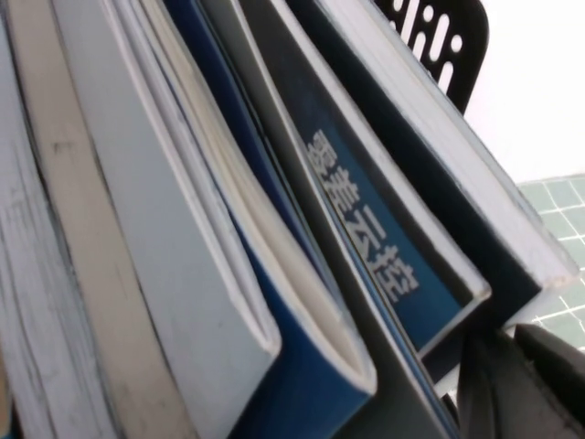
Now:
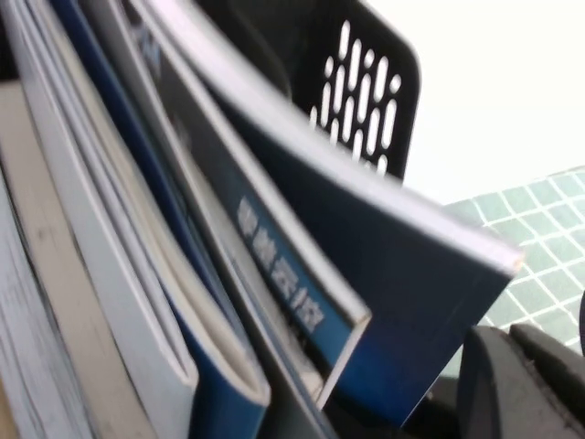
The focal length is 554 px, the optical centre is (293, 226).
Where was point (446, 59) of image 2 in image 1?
[494, 35]
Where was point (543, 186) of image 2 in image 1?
[562, 186]
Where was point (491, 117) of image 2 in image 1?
[525, 106]
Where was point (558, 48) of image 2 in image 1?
out of view
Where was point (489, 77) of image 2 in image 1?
[532, 61]
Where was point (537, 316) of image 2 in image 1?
[546, 319]
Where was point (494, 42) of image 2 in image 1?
[544, 24]
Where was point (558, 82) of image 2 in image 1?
out of view
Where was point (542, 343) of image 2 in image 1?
on the gripper
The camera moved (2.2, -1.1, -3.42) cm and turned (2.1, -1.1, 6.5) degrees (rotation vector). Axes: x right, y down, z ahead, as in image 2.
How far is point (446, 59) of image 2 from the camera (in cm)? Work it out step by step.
Same point in image 1: (494, 35)
Lens distortion: small
Corrected for the turn = (494, 35) rotated by (-2.1, 1.1, -6.5) degrees = (482, 34)
Parallax in x = 482 - 446 = 36 px
Pixels from centre = 482 - 293 = 189 px
Depth = (focal length * move right - pixels from centre * move ahead) / parallax = (554 * 2.2 - 189 * (-3.42)) / 36 = (1218.8 - (-646.38)) / 36 = 1865.18 / 36 = 51.8 cm
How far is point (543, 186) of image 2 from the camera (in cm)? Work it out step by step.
Same point in image 1: (562, 186)
Lens distortion: small
Corrected for the turn = (562, 186) rotated by (-2.1, 1.1, -6.5) degrees = (569, 175)
Parallax in x = 569 - 543 = 26 px
Pixels from centre = 569 - 293 = 276 px
Depth = (focal length * move right - pixels from centre * move ahead) / parallax = (554 * 2.2 - 276 * (-3.42)) / 26 = (1218.8 - (-943.92)) / 26 = 2162.72 / 26 = 83.2 cm
